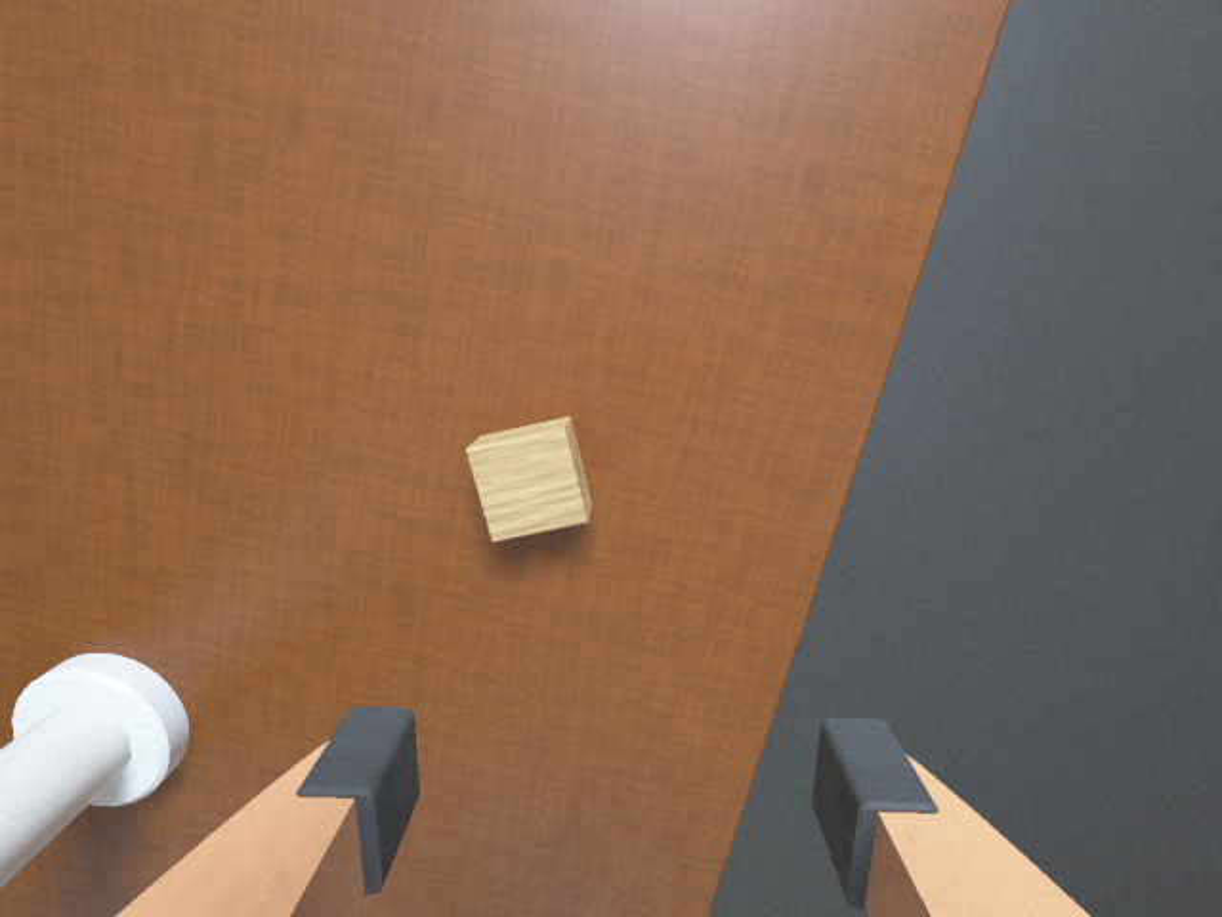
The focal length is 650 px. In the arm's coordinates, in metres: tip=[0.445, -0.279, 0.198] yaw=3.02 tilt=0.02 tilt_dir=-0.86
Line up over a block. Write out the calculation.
Block: at (529, 480)
Where the gripper would land: (628, 434)
Error right in the picture ≈ -0.045 m
Error up in the picture ≈ -0.017 m
Picture right, in the arm's axes = (cos(yaw), sin(yaw)) = (cos(3.02), sin(3.02)) = (-0.993, 0.121)
Picture up, in the arm's axes = (-sin(yaw), cos(yaw)) = (-0.121, -0.993)
Move = error right × picture right + error up × picture up = -0.045 × (-0.993, 0.121) + (-0.017) × (-0.121, -0.993) = (0.047, 0.011) m
New position = tip + move = (0.445, -0.279) + (0.047, 0.011) = (0.492, -0.268) m
Length of the move = √(0.047² + 0.011²) = 0.048 m
Lined up to begin with (within 0.02 m)? 0.048 ≥ 0.02, so no
